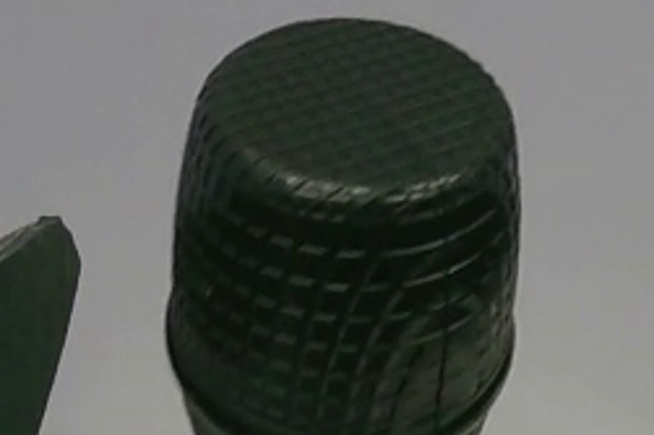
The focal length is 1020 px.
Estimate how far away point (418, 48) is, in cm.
12.0
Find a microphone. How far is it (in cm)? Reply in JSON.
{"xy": [340, 329], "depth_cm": 10.6}
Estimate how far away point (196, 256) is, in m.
0.110
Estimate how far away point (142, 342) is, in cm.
51.9
